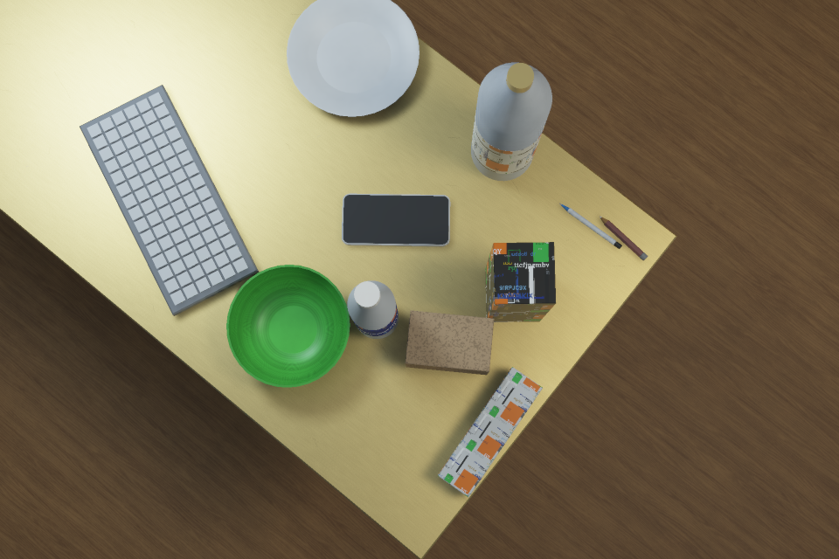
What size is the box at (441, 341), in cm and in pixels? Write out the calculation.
True size ≈ 11.0 cm
Endpoints: (407, 338), (492, 346)
Apparent size = √((492 - 407)² + (346 - 338)²) = 85 px
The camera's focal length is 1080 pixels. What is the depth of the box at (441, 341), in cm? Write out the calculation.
Distance from the camera = focal length · true size / apparent size = 1080 · 11.0 / 85 = 139.8 cm
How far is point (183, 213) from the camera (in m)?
1.486
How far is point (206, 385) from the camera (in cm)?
219.8
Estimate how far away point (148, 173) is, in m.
1.495
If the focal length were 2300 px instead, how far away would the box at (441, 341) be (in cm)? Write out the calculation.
Distance from the camera = focal length · true size / apparent size = 2300 · 11.0 / 85 = 297.6 cm
